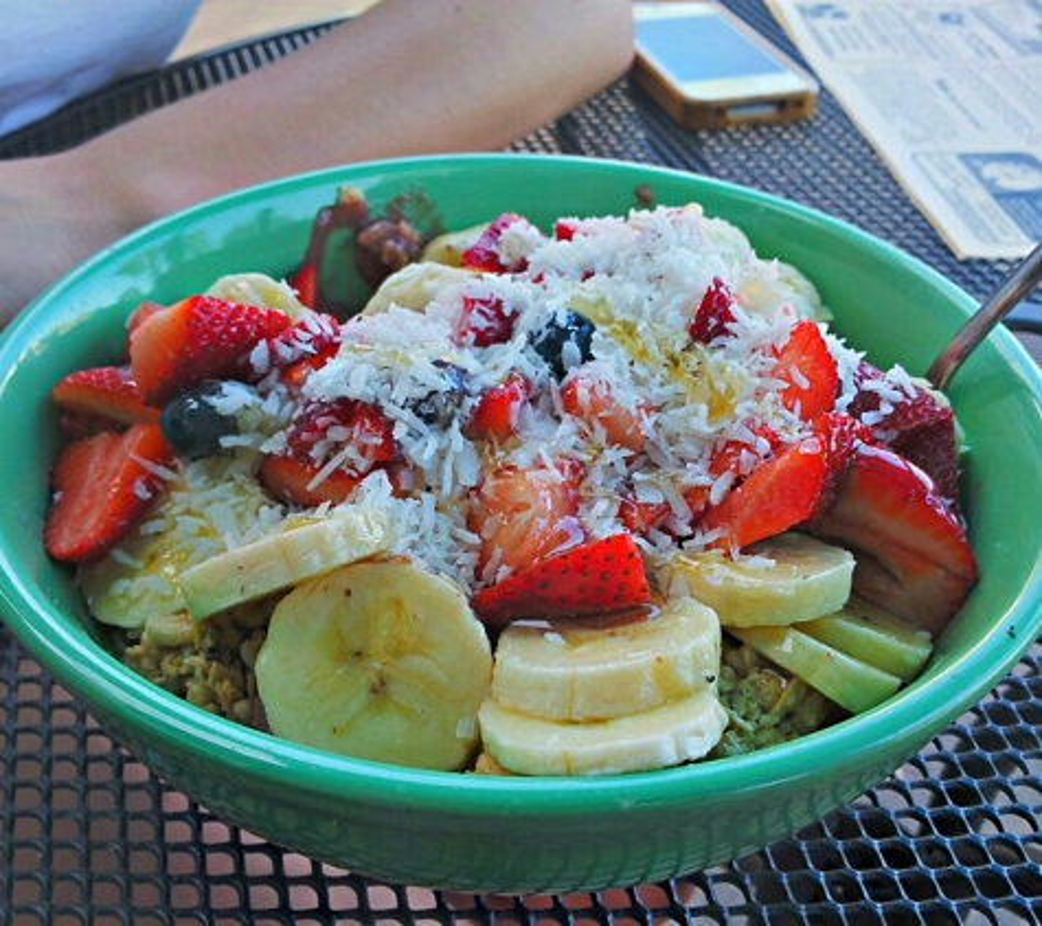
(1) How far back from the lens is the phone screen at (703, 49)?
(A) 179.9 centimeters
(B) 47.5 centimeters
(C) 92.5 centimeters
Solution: B
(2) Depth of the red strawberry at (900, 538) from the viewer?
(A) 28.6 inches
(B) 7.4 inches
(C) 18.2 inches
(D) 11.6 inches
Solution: D
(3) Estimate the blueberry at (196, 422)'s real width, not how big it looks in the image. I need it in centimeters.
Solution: 1.3 centimeters
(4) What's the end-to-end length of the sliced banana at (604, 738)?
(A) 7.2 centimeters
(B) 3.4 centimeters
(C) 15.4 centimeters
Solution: B
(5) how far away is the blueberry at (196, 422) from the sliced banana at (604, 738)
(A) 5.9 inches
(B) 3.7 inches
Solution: B
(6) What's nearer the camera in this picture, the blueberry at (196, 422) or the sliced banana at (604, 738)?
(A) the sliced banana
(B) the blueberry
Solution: A
